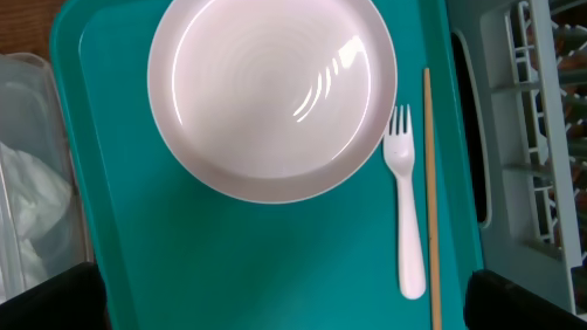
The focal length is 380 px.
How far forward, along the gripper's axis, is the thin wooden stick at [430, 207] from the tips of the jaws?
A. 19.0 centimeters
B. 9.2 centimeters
A
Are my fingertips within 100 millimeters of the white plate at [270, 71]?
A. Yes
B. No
B
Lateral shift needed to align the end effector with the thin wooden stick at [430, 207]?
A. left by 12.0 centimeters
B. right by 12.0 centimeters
B
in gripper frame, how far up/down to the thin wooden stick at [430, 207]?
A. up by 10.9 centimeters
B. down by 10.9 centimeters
B
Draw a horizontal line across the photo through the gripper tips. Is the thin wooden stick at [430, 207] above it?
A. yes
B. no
A
